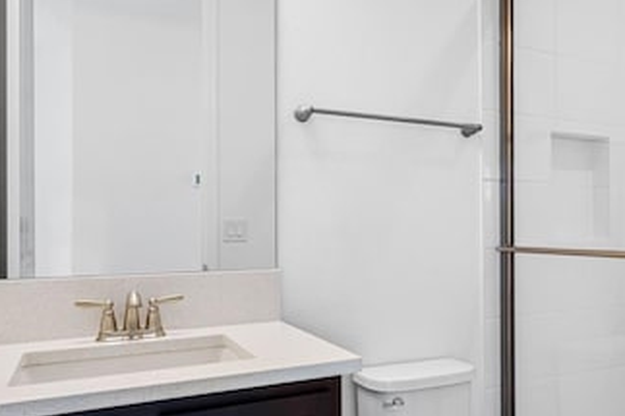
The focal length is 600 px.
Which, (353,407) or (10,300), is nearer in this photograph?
(10,300)

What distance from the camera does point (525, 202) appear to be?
192 centimetres

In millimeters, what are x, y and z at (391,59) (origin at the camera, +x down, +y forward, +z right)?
(-452, 1819, 247)

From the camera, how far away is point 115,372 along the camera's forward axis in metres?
1.40

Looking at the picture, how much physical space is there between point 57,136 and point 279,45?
1.98ft

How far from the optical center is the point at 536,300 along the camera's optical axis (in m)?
1.88

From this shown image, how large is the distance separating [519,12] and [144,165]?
128 centimetres

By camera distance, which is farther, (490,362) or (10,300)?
(490,362)

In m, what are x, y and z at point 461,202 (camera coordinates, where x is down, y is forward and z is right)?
(-0.02, 1.90, 0.49)

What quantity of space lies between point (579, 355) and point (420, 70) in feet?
3.33

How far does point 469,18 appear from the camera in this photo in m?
1.93

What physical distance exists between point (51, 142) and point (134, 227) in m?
0.27

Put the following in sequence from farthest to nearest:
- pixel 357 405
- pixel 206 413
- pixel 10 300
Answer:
pixel 357 405
pixel 10 300
pixel 206 413

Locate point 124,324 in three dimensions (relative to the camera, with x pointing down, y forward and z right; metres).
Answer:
(0.27, 1.49, -0.43)

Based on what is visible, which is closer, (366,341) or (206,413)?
(206,413)

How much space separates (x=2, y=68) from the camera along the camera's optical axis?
1496 mm

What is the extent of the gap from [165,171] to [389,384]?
32.1 inches

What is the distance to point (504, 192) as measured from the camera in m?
1.97

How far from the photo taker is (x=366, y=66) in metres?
1.79

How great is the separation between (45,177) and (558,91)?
4.78 feet

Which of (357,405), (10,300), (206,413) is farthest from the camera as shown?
(357,405)

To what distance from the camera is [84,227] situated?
1537mm

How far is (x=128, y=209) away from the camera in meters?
1.58
